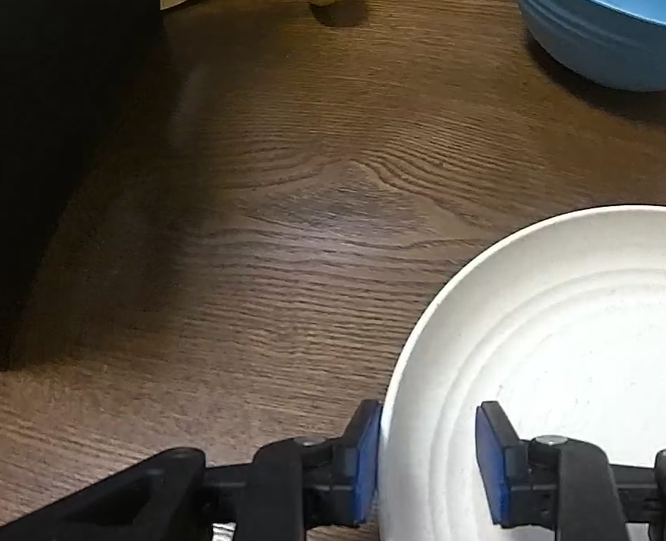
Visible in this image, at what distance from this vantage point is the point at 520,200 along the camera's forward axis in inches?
10.24

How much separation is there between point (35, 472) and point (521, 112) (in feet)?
0.95

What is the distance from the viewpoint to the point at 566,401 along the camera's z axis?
0.17 meters

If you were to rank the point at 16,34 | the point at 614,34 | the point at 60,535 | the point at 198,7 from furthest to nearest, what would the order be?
1. the point at 198,7
2. the point at 614,34
3. the point at 16,34
4. the point at 60,535

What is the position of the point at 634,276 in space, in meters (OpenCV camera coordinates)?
(0.109, 0.002, 0.193)

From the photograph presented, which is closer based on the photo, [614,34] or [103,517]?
[103,517]

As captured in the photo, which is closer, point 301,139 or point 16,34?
point 16,34

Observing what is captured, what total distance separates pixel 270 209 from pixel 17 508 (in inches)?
6.58

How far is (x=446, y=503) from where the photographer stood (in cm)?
15.0

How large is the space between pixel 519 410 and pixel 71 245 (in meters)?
0.21

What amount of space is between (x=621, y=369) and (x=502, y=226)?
0.09 m

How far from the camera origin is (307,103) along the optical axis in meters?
0.30

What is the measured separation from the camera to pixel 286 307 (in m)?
0.23

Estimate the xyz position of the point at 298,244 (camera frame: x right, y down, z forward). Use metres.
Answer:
(-0.015, -0.011, 0.251)

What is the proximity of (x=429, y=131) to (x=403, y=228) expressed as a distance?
0.07m

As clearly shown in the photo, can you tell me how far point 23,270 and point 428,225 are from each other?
0.18m

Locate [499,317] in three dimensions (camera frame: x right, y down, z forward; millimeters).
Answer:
(54, 15, 184)

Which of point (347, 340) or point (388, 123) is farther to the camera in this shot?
point (388, 123)

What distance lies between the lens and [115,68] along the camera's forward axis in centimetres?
30.5

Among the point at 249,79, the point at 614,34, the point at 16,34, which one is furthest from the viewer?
the point at 249,79

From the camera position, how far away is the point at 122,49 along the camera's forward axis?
1.016 feet

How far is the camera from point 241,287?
0.24 meters

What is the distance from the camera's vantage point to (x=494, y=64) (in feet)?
1.06
